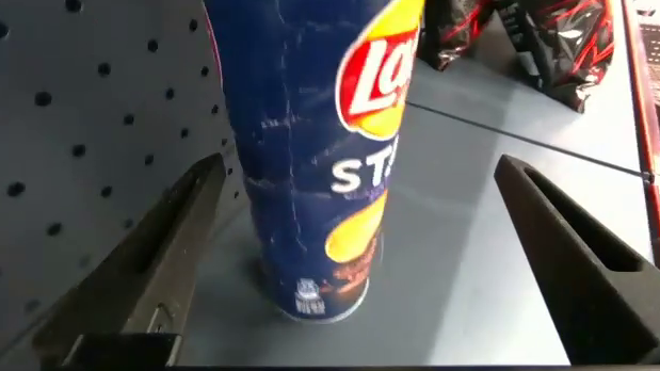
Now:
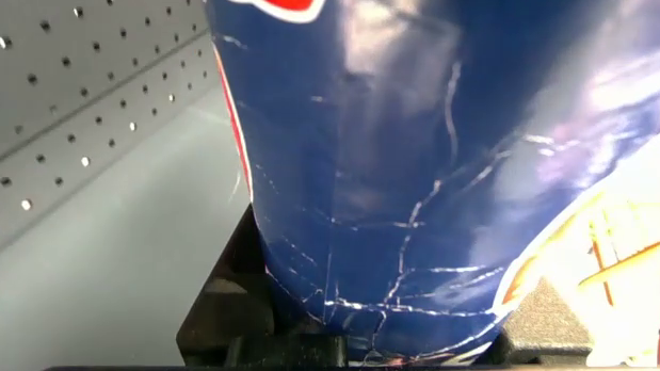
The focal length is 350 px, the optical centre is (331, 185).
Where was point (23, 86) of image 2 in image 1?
[176, 143]
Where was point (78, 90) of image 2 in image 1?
[219, 140]
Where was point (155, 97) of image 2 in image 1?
hidden
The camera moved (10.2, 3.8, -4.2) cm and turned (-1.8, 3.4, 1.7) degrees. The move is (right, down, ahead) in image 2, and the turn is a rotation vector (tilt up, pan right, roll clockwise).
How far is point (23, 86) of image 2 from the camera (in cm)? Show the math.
In image 1: (176, 143)
Lens distortion: small
Without the rotation = (176, 143) rotated by (1.8, -3.4, -1.7) degrees = (148, 136)
Disparity in x = 148 - 23 = 125 px
Pixels from centre = 148 - 331 = -183 px
Depth = (focal length × move right - pixels from centre × move ahead) / disparity = (350 × 10.2 - (-183) × (-4.2)) / 125 = (3570 - 768.6) / 125 = 2801.4 / 125 = 22.4 cm
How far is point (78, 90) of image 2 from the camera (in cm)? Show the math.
In image 1: (219, 140)
Lens distortion: small
Without the rotation = (219, 140) rotated by (1.8, -3.4, -1.7) degrees = (194, 131)
Disparity in x = 194 - 78 = 116 px
Pixels from centre = 194 - 331 = -137 px
Depth = (focal length × move right - pixels from centre × move ahead) / disparity = (350 × 10.2 - (-137) × (-4.2)) / 116 = (3570 - 575.4) / 116 = 2994.6 / 116 = 25.8 cm
